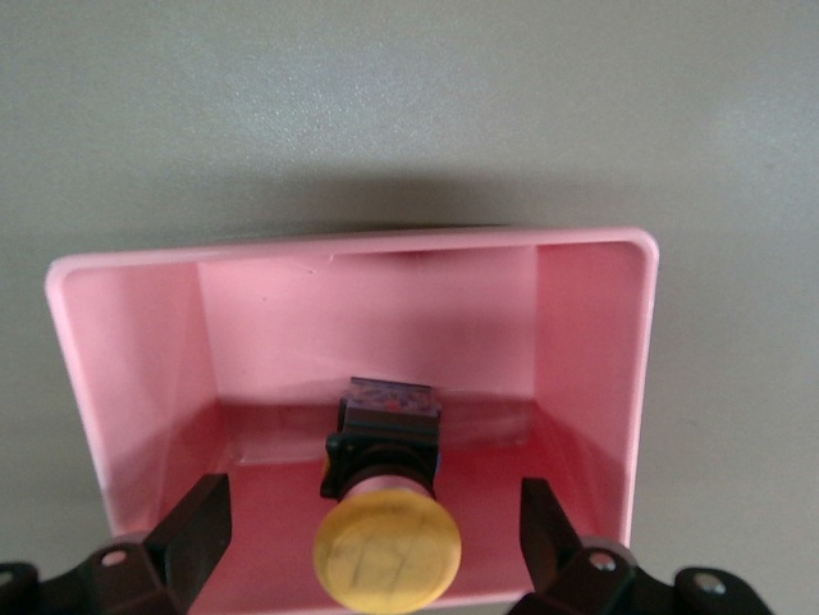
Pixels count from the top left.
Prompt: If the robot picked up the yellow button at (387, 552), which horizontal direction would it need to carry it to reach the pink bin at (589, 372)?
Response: right

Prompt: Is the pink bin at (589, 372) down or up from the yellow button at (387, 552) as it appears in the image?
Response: up

